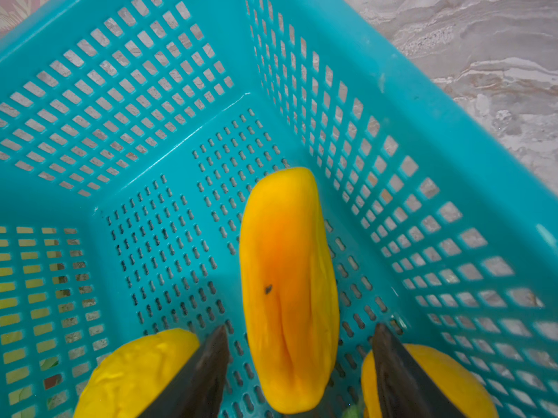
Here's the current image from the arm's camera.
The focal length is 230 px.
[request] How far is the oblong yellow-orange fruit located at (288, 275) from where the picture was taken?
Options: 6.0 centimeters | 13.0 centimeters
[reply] 13.0 centimeters
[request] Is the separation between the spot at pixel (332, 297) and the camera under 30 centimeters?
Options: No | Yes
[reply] Yes
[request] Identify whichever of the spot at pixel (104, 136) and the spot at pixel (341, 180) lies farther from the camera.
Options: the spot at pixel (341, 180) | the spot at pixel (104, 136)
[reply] the spot at pixel (104, 136)
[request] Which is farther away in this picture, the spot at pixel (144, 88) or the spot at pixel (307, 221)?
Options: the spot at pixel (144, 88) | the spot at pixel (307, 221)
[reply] the spot at pixel (144, 88)
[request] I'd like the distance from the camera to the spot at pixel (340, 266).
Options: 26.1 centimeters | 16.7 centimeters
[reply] 16.7 centimeters
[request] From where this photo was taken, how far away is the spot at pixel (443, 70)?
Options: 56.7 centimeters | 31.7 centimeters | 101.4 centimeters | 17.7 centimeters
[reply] 17.7 centimeters
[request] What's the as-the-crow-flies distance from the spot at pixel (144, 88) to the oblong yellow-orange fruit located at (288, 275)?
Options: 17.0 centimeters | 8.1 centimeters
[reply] 17.0 centimeters
